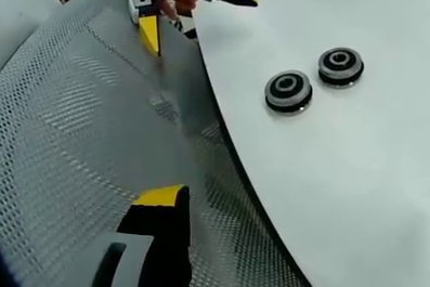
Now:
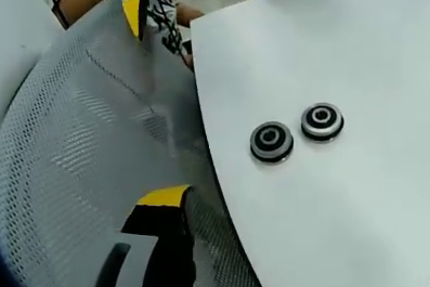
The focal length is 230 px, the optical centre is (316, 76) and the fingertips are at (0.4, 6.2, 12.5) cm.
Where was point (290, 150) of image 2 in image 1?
[309, 99]
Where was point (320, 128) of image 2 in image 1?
[338, 70]
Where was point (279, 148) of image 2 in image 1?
[297, 95]
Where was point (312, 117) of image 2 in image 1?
[329, 60]
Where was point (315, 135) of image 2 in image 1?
[334, 79]
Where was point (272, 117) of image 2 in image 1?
[287, 68]
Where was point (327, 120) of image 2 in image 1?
[346, 62]
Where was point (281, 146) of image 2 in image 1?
[298, 93]
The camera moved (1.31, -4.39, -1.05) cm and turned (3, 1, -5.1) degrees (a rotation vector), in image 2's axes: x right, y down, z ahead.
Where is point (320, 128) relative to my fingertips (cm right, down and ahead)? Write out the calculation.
Same point in image 1: (338, 70)
Lens distortion: small
Without the rotation = (338, 70) rotated by (-3, -1, 5.1) degrees = (334, 84)
Parallax in y = 84 − 128 = -44 px
Pixels from centre = 84 − 76 = 8 px
Depth = (focal length × move down − pixels from centre × move ahead) / parallax = (230 × (-4.39) − 8 × (-1.05)) / (-44) = (-1009.7 − (-8.4)) / (-44) = -1001.3 / (-44) = 22.8 cm
Right of the camera = (x − centre x) × depth / focal length = (320 − 316) × 22.8 / 230 = 0.4 cm
Down from the camera = (y − centre y) × depth / focal length = (128 − 76) × 22.8 / 230 = 5.2 cm
Offset = (right, down, depth) − fingertips = (0.4, 5.2, 22.8) − (0.4, 6.2, 12.5) = (0.0, -1.0, 10.3) cm
Would the fingertips close on that exact spot? no
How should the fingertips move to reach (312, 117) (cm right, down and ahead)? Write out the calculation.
Same point in image 1: (329, 60)
Lens distortion: small
Without the rotation = (329, 60) rotated by (-3, -1, 5.1) degrees = (326, 73)
Parallax in y = 73 − 117 = -44 px
Pixels from centre = 73 − 76 = -3 px
Depth = (focal length × move down − pixels from centre × move ahead) / parallax = (230 × (-4.39) − (-3) × (-1.05)) / (-44) = (-1009.7 − 3.15) / (-44) = -1012.85 / (-44) = 23.0 cm
Right of the camera = (x − centre x) × depth / focal length = (312 − 316) × 23.0 / 230 = -0.4 cm
Down from the camera = (y − centre y) × depth / focal length = (117 − 76) × 23.0 / 230 = 4.1 cm
Offset = (right, down, depth) − fingertips = (-0.4, 4.1, 23.0) − (0.4, 6.2, 12.5) = (-0.8, -2.1, 10.5) cm
Would the fingertips close on that exact spot? no
